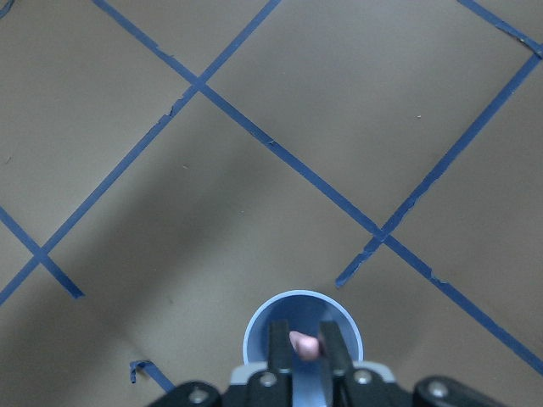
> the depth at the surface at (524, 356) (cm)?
I'd say 34.2cm.
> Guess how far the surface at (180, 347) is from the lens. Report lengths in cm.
Estimated at 37.3cm.
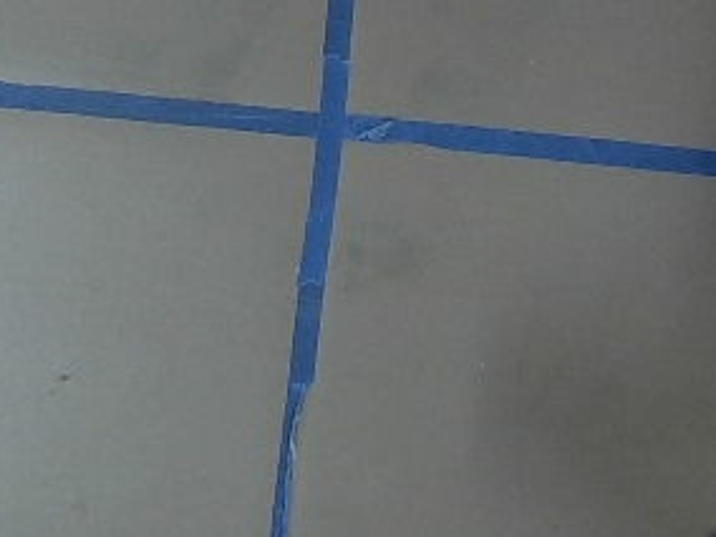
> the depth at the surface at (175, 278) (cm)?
I'd say 45.5cm.
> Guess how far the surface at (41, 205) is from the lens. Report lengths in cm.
Estimated at 44.6cm.
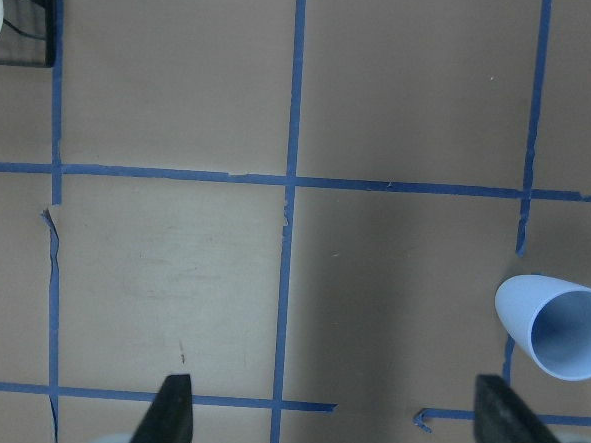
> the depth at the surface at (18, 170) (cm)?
I'd say 47.3cm.
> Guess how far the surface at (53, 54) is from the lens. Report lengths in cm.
Estimated at 46.2cm.
